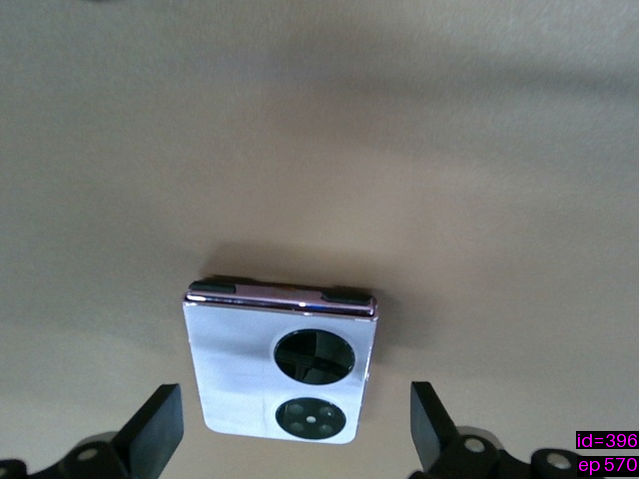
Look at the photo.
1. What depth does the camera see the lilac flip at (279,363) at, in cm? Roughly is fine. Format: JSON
{"value_cm": 16}
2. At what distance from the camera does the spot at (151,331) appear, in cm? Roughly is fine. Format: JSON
{"value_cm": 17}
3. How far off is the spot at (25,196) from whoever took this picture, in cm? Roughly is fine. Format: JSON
{"value_cm": 14}
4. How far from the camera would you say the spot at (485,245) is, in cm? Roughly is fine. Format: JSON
{"value_cm": 14}
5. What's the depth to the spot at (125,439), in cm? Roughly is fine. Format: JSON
{"value_cm": 11}
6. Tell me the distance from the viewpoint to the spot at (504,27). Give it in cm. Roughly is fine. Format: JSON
{"value_cm": 10}
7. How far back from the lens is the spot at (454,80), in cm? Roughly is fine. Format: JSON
{"value_cm": 11}
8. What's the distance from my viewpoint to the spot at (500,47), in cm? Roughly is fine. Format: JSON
{"value_cm": 10}
